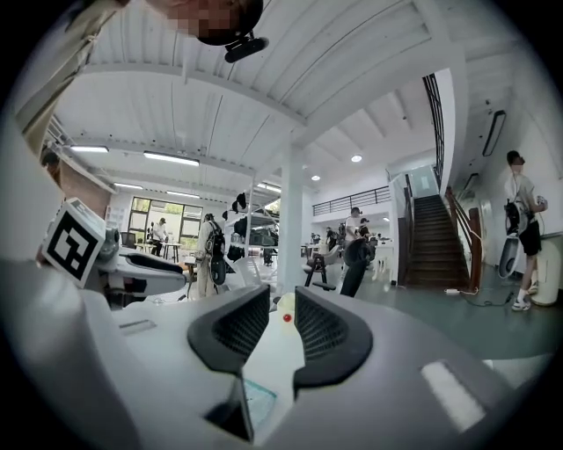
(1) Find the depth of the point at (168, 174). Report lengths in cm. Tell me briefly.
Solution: The range from the camera to the point at (168, 174) is 314.8 centimeters.
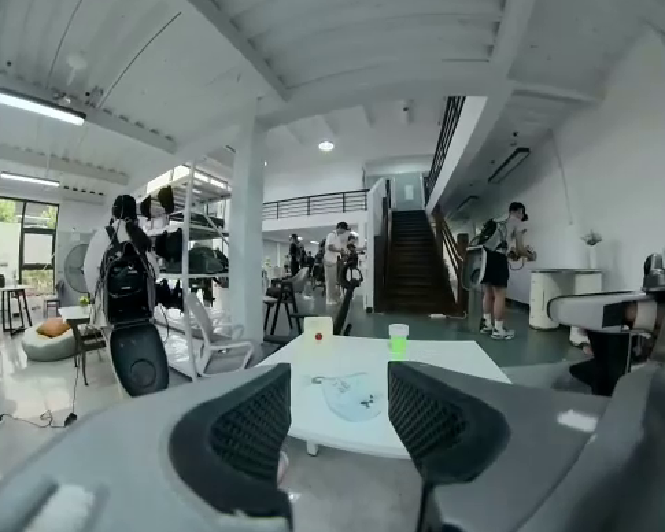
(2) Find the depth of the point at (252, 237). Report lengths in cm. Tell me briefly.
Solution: The range from the camera to the point at (252, 237) is 184.4 centimeters.
